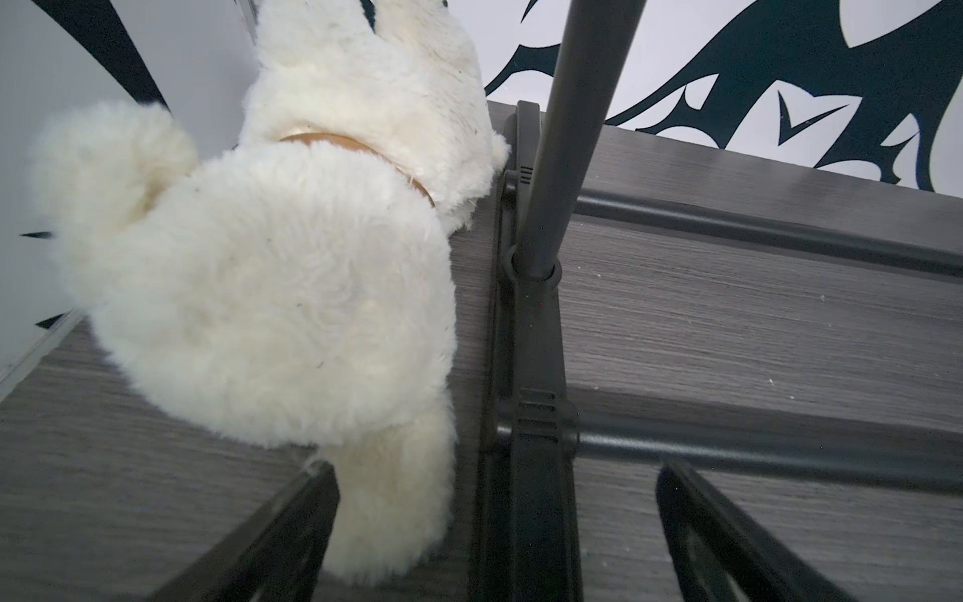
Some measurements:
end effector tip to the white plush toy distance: 8.4 cm
